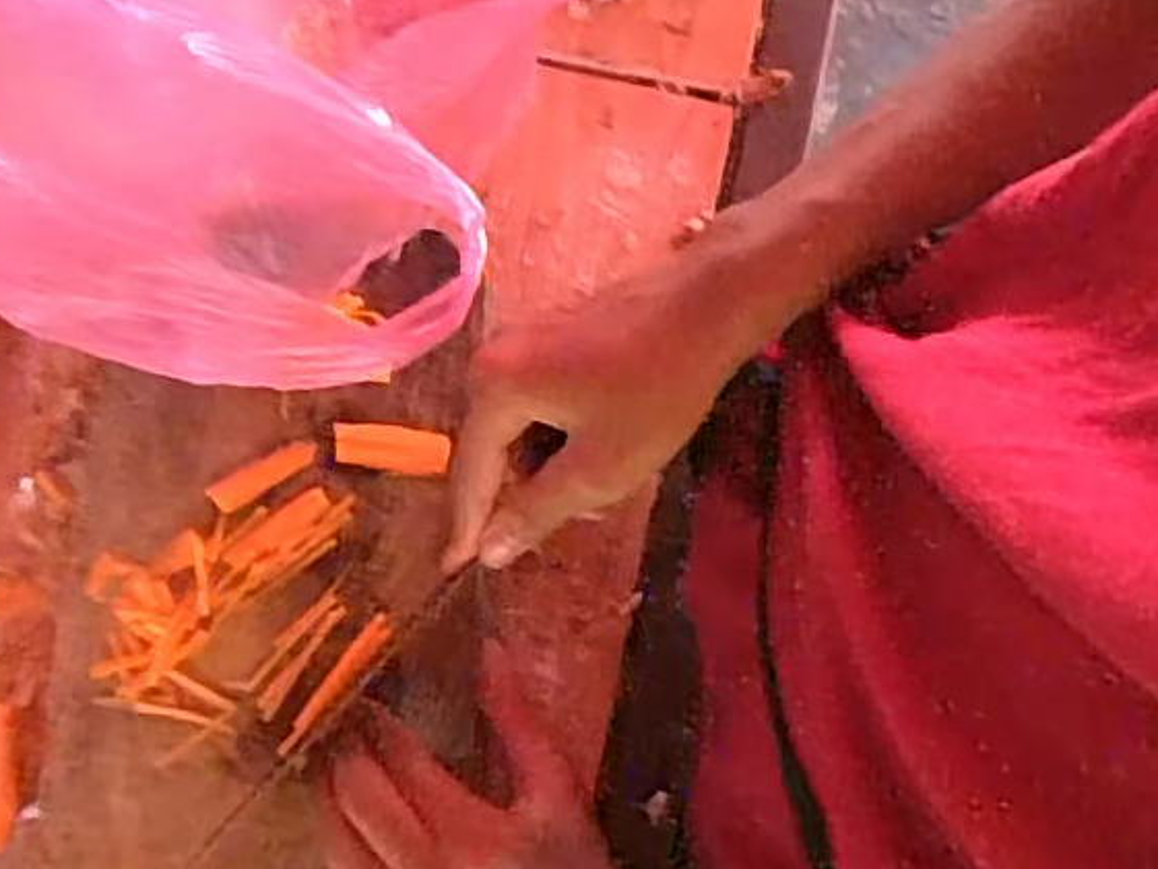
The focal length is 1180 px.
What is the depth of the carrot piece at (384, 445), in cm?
49.1
